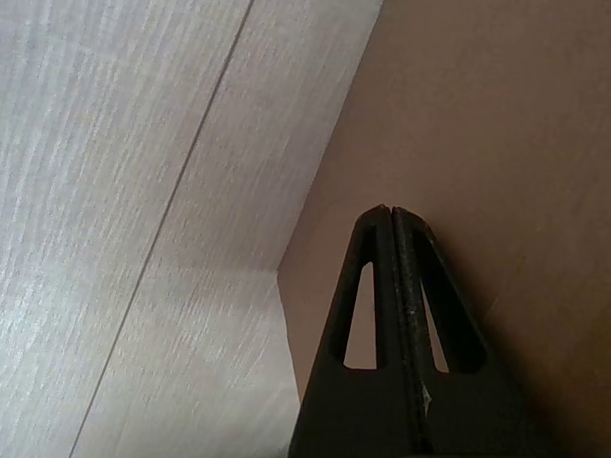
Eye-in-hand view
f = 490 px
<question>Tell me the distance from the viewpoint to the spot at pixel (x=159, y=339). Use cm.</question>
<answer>27.0 cm</answer>
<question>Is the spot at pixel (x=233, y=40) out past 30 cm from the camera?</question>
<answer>no</answer>
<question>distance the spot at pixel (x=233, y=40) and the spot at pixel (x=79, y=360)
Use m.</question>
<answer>0.196 m</answer>
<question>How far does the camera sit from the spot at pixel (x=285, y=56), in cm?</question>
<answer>16.8 cm</answer>
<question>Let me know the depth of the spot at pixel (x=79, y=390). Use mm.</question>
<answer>292 mm</answer>
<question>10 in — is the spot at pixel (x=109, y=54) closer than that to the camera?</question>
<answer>yes</answer>
